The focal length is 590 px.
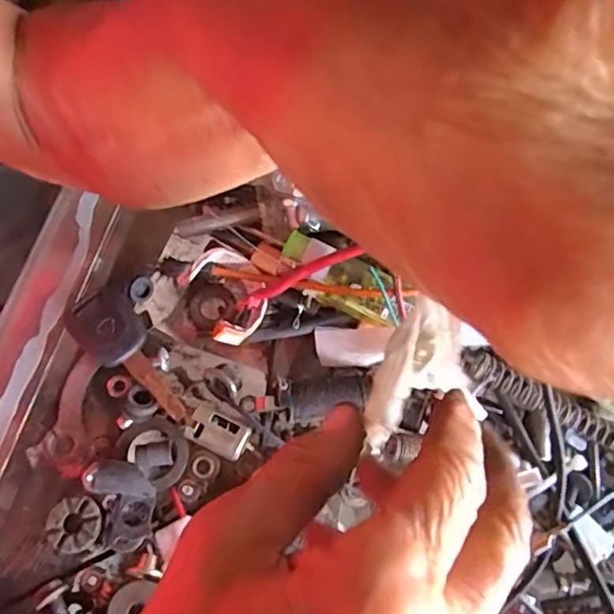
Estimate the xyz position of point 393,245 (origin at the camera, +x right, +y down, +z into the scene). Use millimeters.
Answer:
(10, -7, 68)

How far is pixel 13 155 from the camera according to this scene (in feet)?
0.846

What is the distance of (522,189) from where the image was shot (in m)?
0.052

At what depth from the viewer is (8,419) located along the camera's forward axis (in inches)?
10.34

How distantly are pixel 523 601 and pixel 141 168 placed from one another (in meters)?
0.235

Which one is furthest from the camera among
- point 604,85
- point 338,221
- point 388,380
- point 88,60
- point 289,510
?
point 388,380

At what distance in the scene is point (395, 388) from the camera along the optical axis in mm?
217

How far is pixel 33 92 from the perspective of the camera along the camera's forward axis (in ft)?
0.715

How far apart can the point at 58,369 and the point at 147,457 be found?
60 millimetres

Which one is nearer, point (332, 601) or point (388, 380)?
point (332, 601)

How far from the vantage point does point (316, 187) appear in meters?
0.074

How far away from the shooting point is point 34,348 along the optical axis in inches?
10.74

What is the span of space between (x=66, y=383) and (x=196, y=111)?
0.556ft

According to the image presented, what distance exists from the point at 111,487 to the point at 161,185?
13.0 centimetres

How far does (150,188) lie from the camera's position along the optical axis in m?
0.209

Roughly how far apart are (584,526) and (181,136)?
0.758 ft

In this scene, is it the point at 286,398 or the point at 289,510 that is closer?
the point at 289,510

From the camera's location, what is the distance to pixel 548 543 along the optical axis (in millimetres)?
248

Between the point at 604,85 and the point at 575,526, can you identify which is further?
the point at 575,526

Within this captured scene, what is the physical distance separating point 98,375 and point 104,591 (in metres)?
0.091

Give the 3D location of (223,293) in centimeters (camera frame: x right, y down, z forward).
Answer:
(-4.1, -0.6, 28.8)

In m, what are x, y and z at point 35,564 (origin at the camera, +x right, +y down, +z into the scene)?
(-0.113, 0.108, 0.245)

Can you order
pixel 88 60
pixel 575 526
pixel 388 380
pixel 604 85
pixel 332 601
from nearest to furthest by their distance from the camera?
pixel 604 85, pixel 332 601, pixel 88 60, pixel 388 380, pixel 575 526
